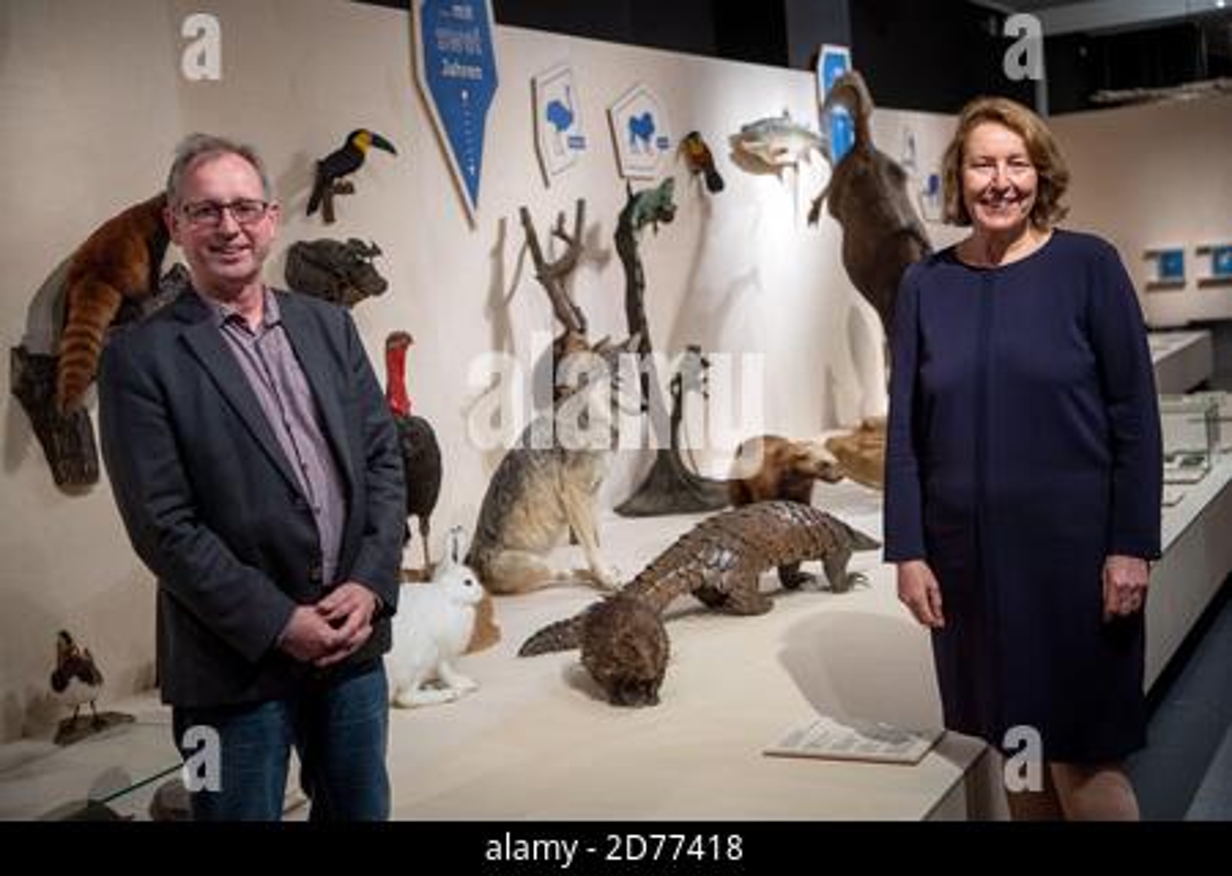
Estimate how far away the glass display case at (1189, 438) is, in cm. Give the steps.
Edge pixels: (1188, 393), (1194, 483)
Physical size ≈ 28.8 cm
Size in the image = √((1194 − 1188)² + (483 − 393)²) = 90 px
Focal length ≈ 1340 px
Distance from the camera = focal length × physical size / size in the image = 1340 × 28.8 / 90 = 428.8 cm
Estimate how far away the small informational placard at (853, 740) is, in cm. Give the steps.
Edge pixels: (781, 736), (935, 746)
Physical size ≈ 28.3 cm
Size in the image = √((935 − 781)² + (746 − 736)²) = 154 px
Distance from the camera = focal length × physical size / size in the image = 1340 × 28.3 / 154 = 246.2 cm
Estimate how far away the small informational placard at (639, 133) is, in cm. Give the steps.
Edge pixels: (632, 86), (649, 181)
Physical size ≈ 39.5 cm
Size in the image = √((649 − 632)² + (181 − 86)²) = 97 px
Distance from the camera = focal length × physical size / size in the image = 1340 × 39.5 / 97 = 545.7 cm
